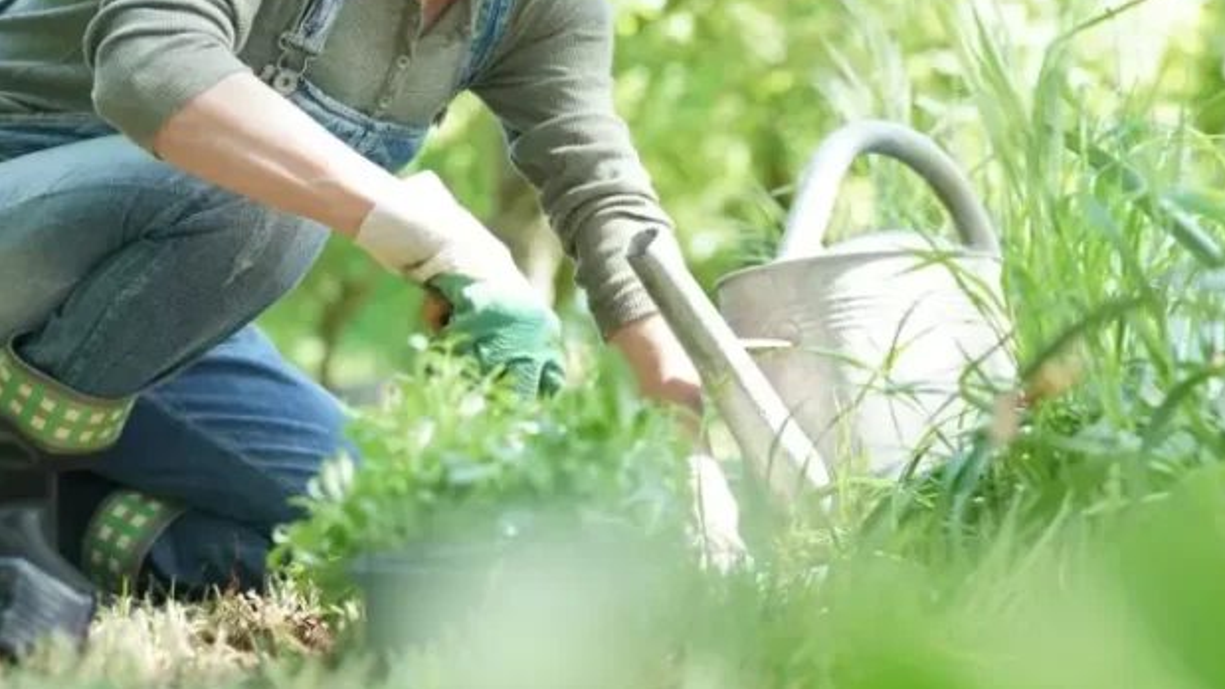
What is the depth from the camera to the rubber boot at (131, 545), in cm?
243.4
